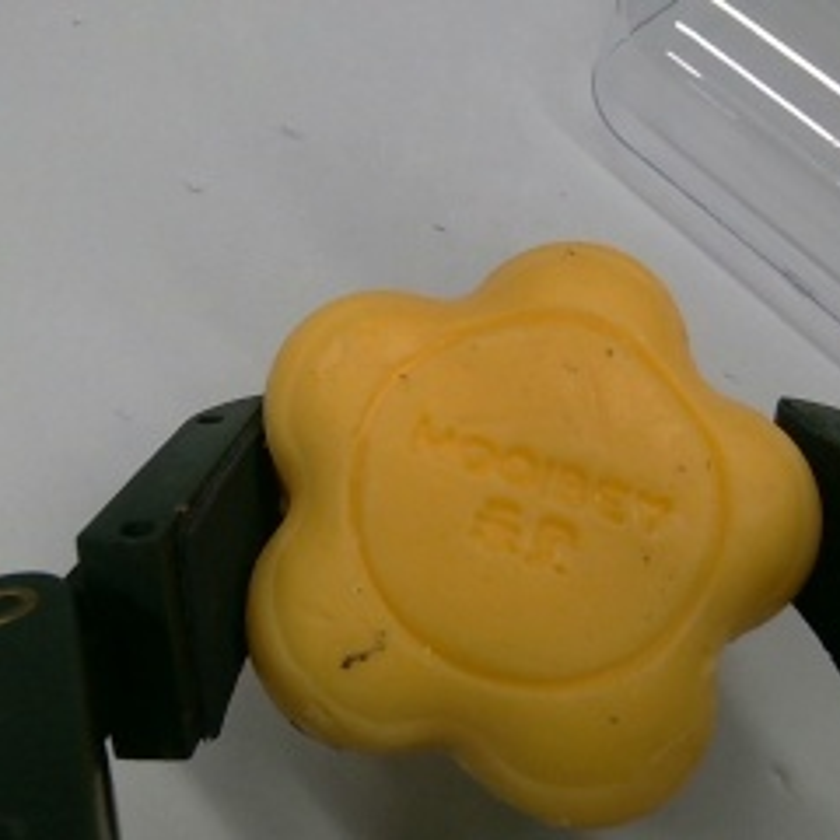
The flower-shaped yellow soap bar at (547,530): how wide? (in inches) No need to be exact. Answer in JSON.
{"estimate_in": 2}
